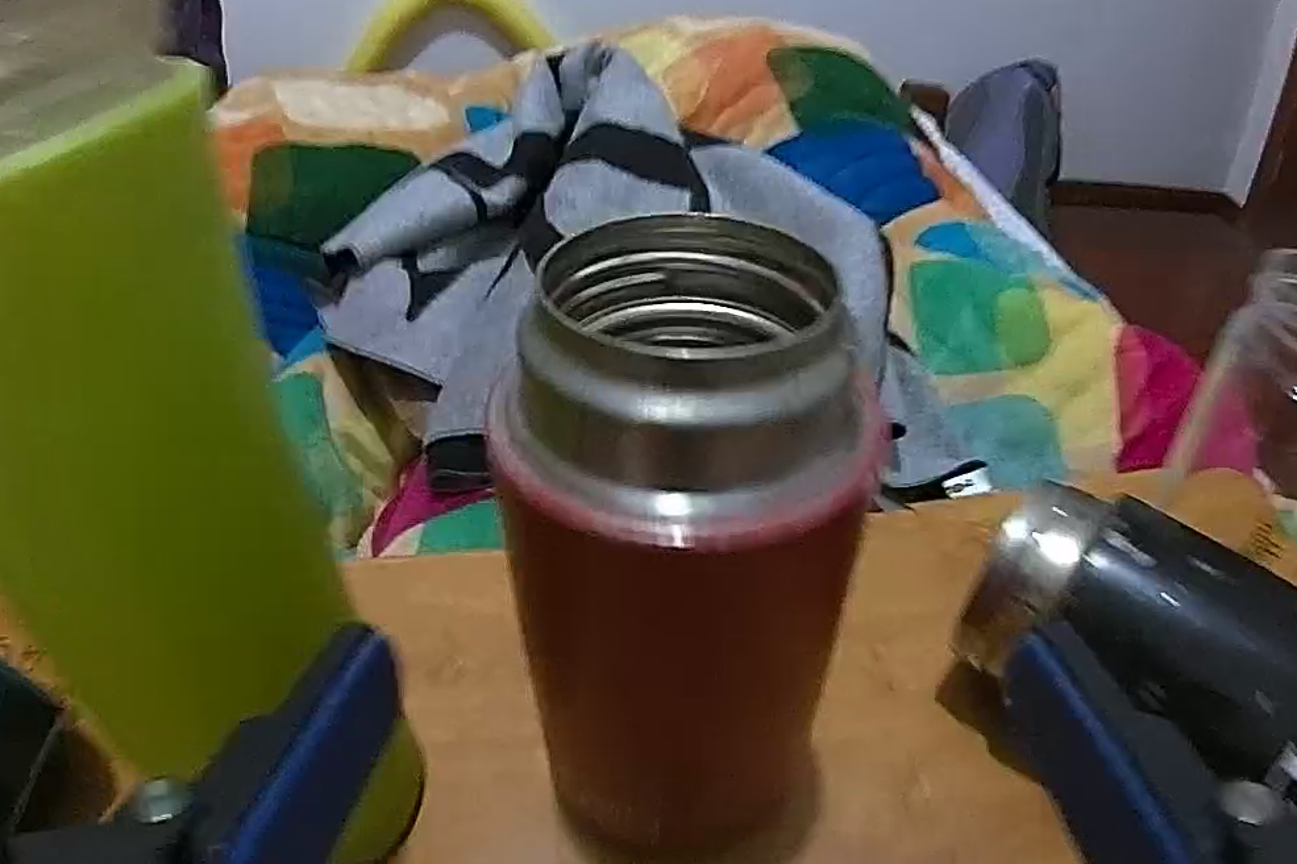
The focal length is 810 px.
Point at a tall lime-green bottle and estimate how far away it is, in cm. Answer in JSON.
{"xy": [86, 431], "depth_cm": 7.8}
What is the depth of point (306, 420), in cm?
39.9
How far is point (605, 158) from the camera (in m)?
0.446
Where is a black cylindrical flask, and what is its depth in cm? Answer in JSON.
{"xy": [1284, 681], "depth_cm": 13.5}
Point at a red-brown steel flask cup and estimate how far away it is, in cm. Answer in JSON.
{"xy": [685, 536], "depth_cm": 9.8}
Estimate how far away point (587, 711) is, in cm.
12.9
